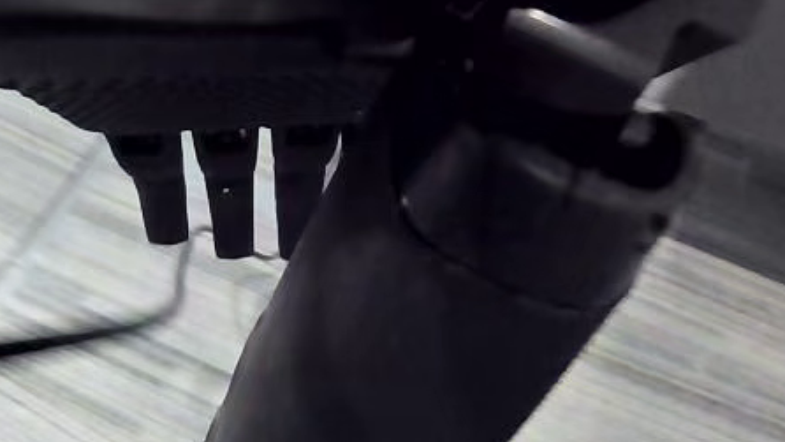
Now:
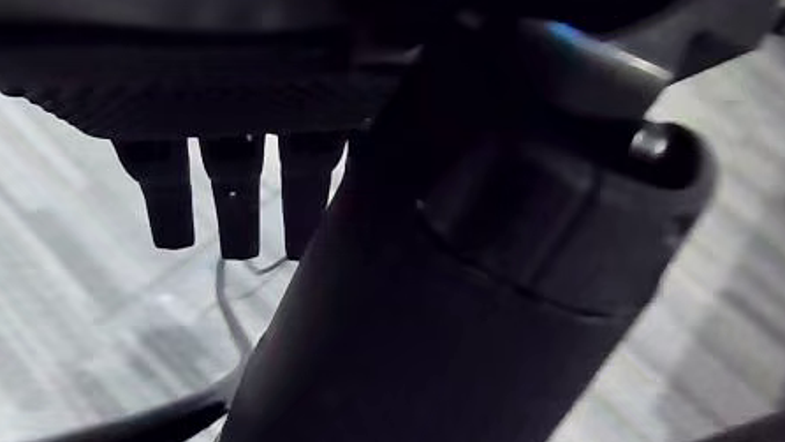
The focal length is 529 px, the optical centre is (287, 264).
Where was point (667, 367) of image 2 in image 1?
hidden
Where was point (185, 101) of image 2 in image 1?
on the gripper
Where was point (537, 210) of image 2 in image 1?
on the gripper
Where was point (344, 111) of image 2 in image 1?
on the gripper
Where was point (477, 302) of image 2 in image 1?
on the gripper
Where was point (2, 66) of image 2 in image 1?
on the gripper
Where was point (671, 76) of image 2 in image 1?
on the gripper
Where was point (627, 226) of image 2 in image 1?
on the gripper
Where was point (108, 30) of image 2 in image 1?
on the gripper
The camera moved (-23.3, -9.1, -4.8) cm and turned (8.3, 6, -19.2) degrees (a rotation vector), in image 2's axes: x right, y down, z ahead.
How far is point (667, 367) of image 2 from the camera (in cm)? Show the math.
Same point in image 1: hidden, so can't triangulate
Depth by eye: about 85.5 cm
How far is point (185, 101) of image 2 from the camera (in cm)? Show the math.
Same point in image 1: it moves with the camera, so can't triangulate
Depth by eye: about 7.6 cm
